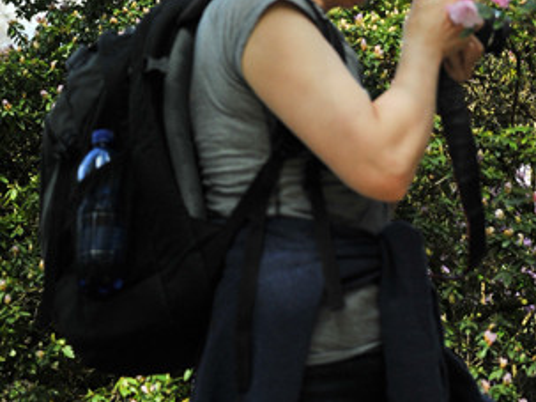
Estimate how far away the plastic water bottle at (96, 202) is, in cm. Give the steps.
Edges: (100, 129), (99, 296)
Actual size ≈ 25.2 cm
Apparent size = √((100 − 99)² + (296 − 129)²) = 167 px
Focal length ≈ 1170 px
Depth = focal length × actual size ÷ apparent size = 1170 × 25.2 ÷ 167 = 176.6 cm
